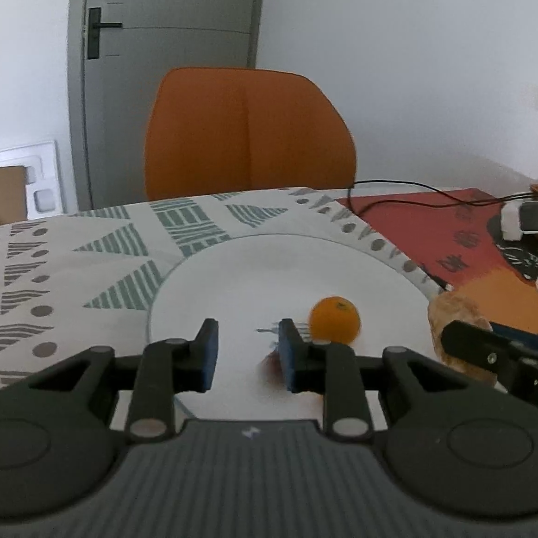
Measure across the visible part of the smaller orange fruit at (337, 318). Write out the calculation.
Physical size ≈ 3.8 cm
Opposite edges: (309, 315), (360, 322)
Apparent size = √((360 - 309)² + (322 - 315)²) = 51 px
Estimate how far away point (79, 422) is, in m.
0.056
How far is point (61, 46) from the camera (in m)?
1.137
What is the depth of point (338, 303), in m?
0.240
